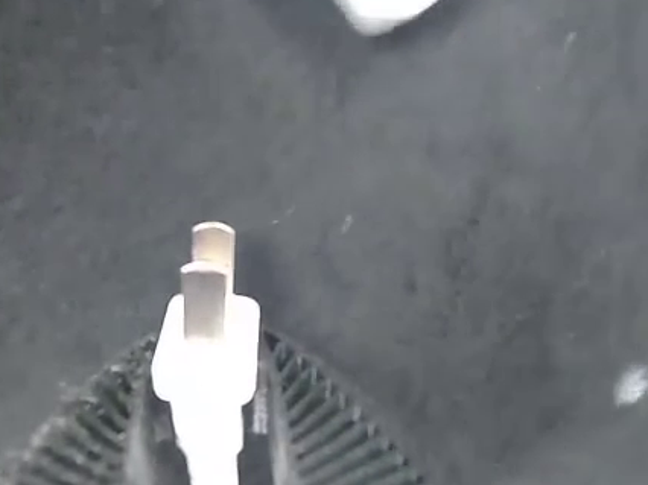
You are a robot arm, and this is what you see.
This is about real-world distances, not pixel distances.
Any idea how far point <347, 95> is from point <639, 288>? About 71 millimetres.
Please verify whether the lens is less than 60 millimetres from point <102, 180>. No.
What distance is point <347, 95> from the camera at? About 120 millimetres.
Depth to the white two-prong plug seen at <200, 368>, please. About 105 millimetres.
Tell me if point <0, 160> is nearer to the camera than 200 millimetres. Yes.
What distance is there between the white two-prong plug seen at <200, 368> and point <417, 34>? About 67 millimetres.
